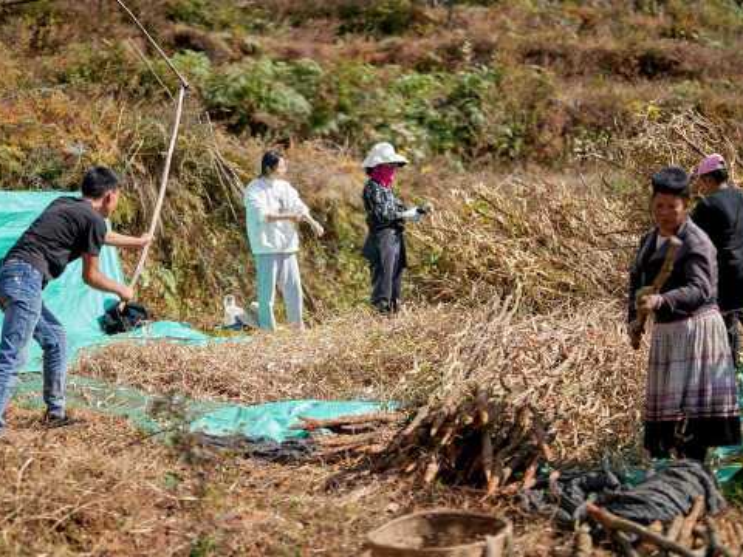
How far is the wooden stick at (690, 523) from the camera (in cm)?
395.7
